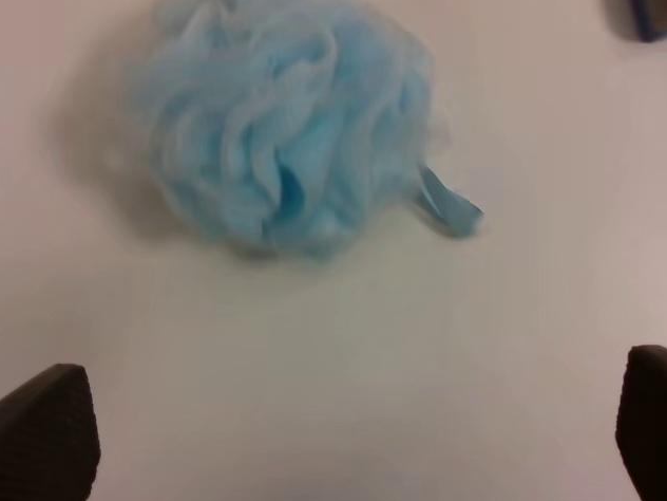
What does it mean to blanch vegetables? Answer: Boil briefly, then cool in ice water
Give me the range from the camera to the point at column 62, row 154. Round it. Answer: around 0.36 m
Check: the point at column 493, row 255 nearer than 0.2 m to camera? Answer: nope
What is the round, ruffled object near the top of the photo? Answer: It is a mesh bath pouf.
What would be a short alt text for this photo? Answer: Light blue bath pouf on a pale surface
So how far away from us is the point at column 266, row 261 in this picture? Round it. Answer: around 0.35 m
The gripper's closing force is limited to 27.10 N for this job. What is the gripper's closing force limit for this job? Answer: The closing force limit is 27.10 N.
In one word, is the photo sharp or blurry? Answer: Blurry
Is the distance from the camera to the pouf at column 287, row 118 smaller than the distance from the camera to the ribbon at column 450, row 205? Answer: yep
